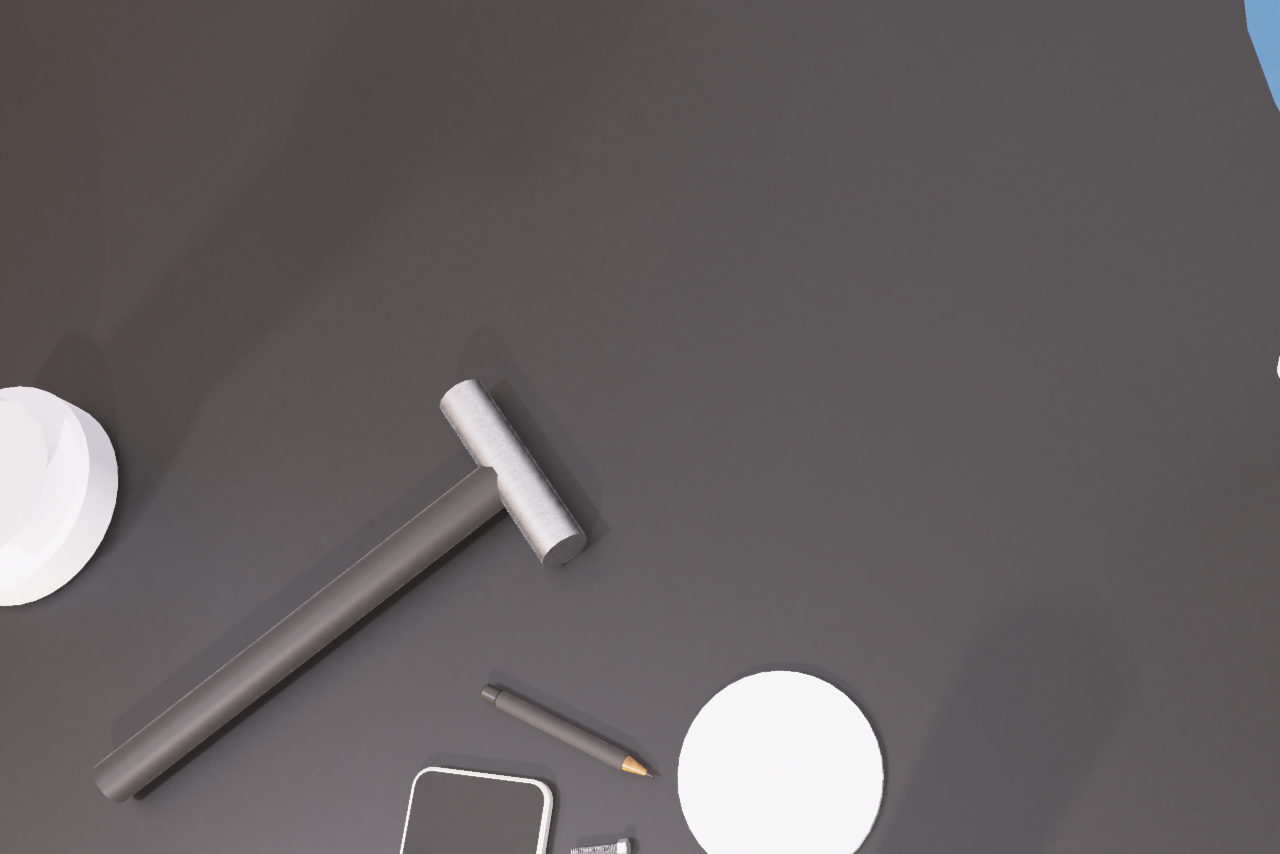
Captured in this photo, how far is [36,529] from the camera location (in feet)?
2.88

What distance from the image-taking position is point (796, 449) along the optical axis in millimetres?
788

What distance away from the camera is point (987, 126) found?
0.81 m

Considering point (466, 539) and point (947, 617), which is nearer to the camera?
point (947, 617)

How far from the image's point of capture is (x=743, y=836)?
73.0 cm

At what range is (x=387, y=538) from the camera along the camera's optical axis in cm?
82.3

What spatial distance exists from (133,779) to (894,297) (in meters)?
0.47

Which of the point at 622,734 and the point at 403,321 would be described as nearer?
the point at 622,734

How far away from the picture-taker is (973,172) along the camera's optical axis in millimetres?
806

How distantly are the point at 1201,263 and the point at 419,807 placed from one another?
1.541ft

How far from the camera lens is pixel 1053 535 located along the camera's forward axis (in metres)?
0.73

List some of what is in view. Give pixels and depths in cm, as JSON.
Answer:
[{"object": "coaster", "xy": [780, 769], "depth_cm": 73.5}]

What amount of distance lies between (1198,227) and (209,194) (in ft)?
1.90

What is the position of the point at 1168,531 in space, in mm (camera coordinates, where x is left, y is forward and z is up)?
(-244, 718, -48)

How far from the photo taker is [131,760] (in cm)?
82.1

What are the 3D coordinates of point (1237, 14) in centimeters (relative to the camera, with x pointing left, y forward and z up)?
(-30.3, 78.9, 20.9)

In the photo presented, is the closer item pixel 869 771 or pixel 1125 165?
pixel 869 771

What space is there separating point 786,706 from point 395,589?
0.22m
